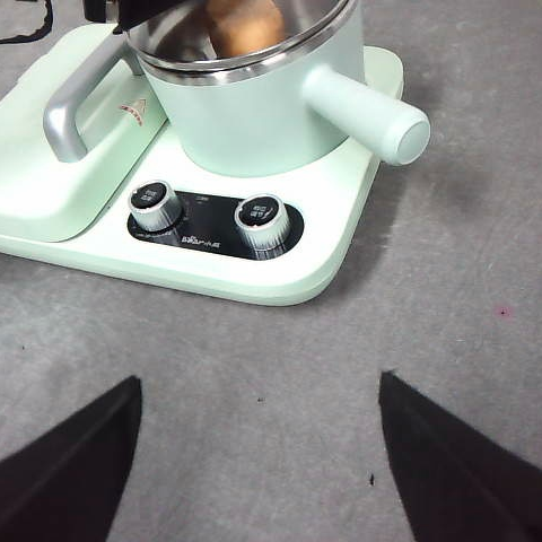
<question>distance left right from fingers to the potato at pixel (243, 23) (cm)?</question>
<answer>left 1.0cm</answer>
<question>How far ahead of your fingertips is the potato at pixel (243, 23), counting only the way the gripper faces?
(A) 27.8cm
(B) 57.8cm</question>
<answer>(A)</answer>
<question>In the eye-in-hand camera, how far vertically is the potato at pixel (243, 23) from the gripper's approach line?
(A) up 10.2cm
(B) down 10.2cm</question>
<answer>(A)</answer>
